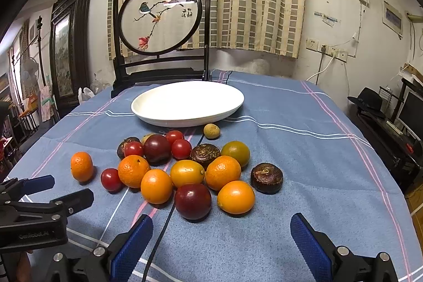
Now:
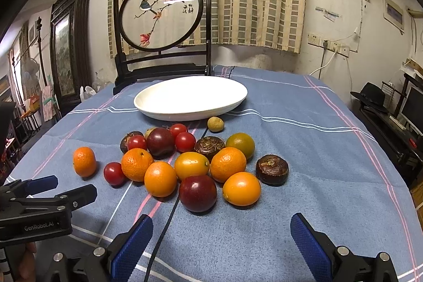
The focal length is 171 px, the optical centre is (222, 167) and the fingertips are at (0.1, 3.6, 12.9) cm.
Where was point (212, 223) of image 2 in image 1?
[206, 231]
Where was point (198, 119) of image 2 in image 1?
[194, 125]
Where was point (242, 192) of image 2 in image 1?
[236, 201]
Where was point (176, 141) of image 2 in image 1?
[173, 148]
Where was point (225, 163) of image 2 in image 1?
[220, 172]
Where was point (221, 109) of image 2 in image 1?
[217, 116]
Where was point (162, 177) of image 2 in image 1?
[158, 184]
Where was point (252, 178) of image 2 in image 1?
[246, 187]
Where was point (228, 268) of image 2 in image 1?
[221, 274]
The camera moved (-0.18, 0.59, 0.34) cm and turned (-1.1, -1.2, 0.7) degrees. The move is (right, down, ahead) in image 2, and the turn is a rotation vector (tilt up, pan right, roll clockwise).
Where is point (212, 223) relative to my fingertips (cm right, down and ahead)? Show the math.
In image 1: (206, 231)
Lens distortion: small
Without the rotation = (206, 231) rotated by (1.1, 1.2, -0.7) degrees = (210, 227)
Parallax in y = 227 − 223 = 4 px, too small to triangulate
Estimated depth ≈ 16.4 cm
Right of the camera ≈ -1.0 cm
Down from the camera ≈ 5.6 cm
Offset = (right, down, depth) − fingertips = (-1.0, 5.6, 16.4) − (0.1, 3.6, 12.9) = (-1.1, 2.0, 3.5) cm
Would the fingertips close on that exact spot? no
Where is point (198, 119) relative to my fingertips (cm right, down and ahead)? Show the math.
In image 1: (194, 125)
Lens distortion: small
Without the rotation = (194, 125) rotated by (1.1, 1.2, -0.7) degrees = (197, 122)
Parallax in y = 122 − 119 = 3 px, too small to triangulate
Estimated depth ≈ 29.1 cm
Right of the camera ≈ -4.2 cm
Down from the camera ≈ -8.4 cm
Offset = (right, down, depth) − fingertips = (-4.2, -8.4, 29.1) − (0.1, 3.6, 12.9) = (-4.3, -12.0, 16.2) cm
Would the fingertips close on that exact spot? no
